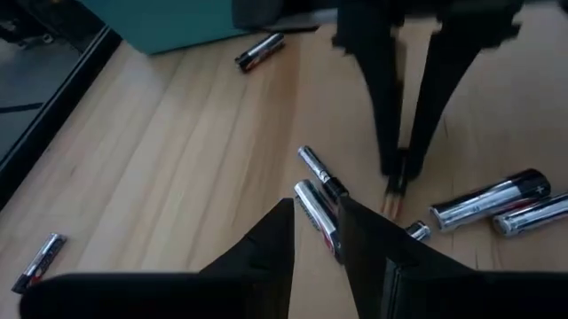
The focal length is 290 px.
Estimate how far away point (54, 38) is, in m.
2.907
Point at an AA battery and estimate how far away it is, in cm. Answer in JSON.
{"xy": [525, 187], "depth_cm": 12.7}
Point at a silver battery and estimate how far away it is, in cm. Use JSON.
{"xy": [419, 230], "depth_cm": 13.6}
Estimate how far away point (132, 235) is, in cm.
19.9
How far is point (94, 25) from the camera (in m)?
2.208
